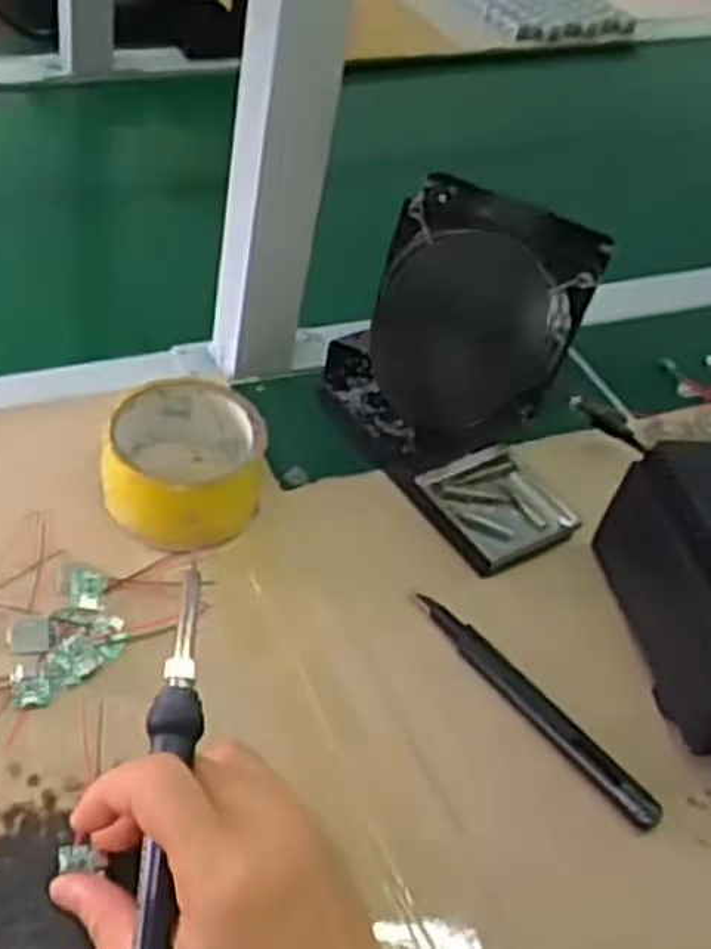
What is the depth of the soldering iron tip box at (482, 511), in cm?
57.0
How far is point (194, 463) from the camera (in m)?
0.52
